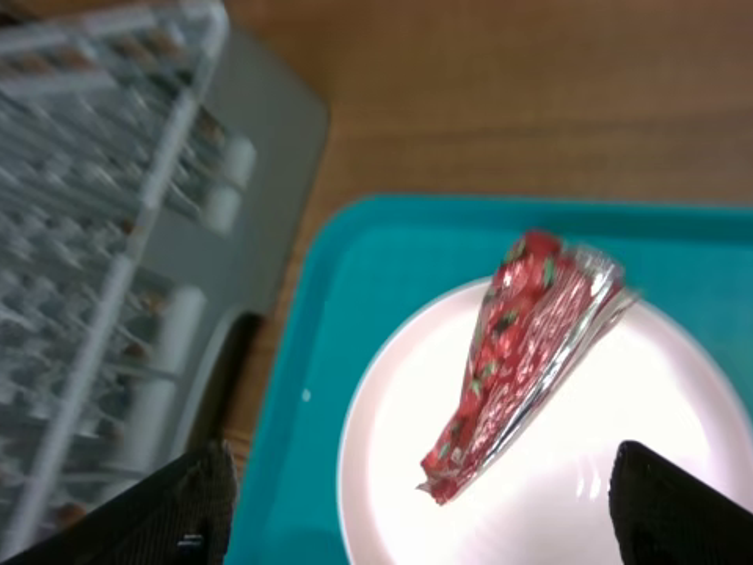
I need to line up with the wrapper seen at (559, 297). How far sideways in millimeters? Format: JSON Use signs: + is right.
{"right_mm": 60}
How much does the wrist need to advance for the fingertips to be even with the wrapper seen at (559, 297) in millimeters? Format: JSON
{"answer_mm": 129}
